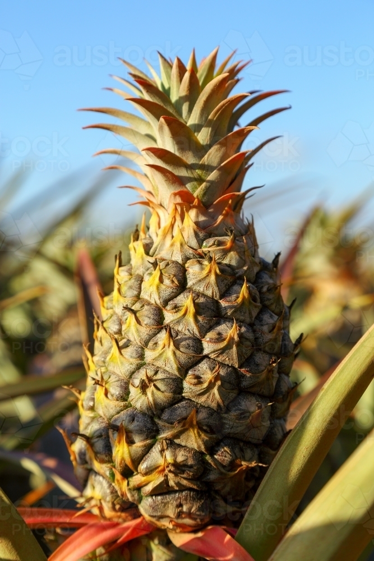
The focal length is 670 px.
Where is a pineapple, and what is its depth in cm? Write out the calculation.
Position in the image: (185, 315)
Edges: (175, 527), (192, 56)
Size in pixels = sqrt((192 - 175)^2 + (527 - 56)^2) = 471 px
Physical size ≈ 27.7 cm
Distance from the camera = focal length * physical size / size in pixels = 670 * 27.7 / 471 = 39.4 cm
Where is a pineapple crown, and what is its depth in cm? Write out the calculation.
Position in the image: (188, 138)
Edges: (193, 51), (194, 222)
Size in pixels = sqrt((194 - 193)^2 + (222 - 51)^2) = 171 px
Physical size ≈ 10.7 cm
Distance from the camera = focal length * physical size / size in pixels = 670 * 10.7 / 171 = 41.9 cm
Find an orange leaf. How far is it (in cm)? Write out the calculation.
Position in the image: (55, 518)
Edges: (21, 515), (98, 520)
Size in pixels = sqrt((98 - 21)^2 + (520 - 515)^2) = 77 px
Physical size ≈ 4.7 cm
Distance from the camera = focal length * physical size / size in pixels = 670 * 4.7 / 77 = 40.9 cm
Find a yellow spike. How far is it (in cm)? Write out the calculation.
Position in the image: (123, 451)
Edges: (120, 423), (123, 470)
Size in pixels = sqrt((123 - 120)^2 + (470 - 423)^2) = 47 px
Physical size ≈ 2.6 cm
Distance from the camera = focal length * physical size / size in pixels = 670 * 2.6 / 47 = 37.1 cm
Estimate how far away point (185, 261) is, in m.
0.401
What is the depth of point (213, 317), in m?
0.389
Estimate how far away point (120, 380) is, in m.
0.392
